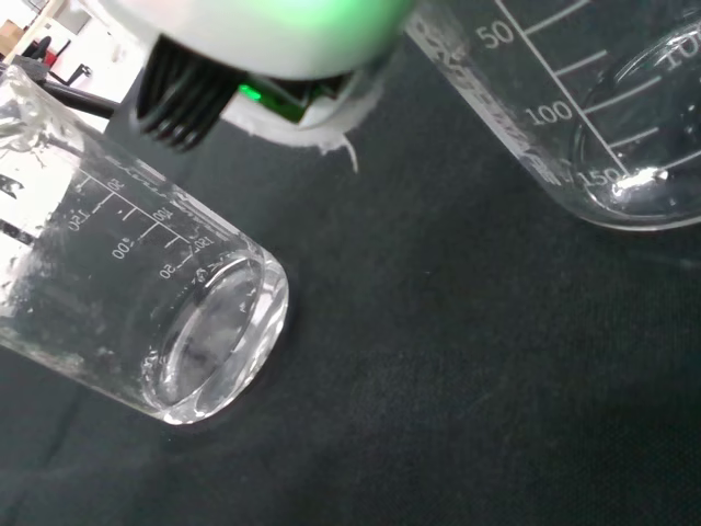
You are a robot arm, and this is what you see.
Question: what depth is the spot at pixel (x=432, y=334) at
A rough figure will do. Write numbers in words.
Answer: sixteen centimetres

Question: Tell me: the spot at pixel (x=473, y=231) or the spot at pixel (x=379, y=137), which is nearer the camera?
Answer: the spot at pixel (x=473, y=231)

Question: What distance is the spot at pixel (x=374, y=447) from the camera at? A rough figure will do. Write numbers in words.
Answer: fifteen centimetres

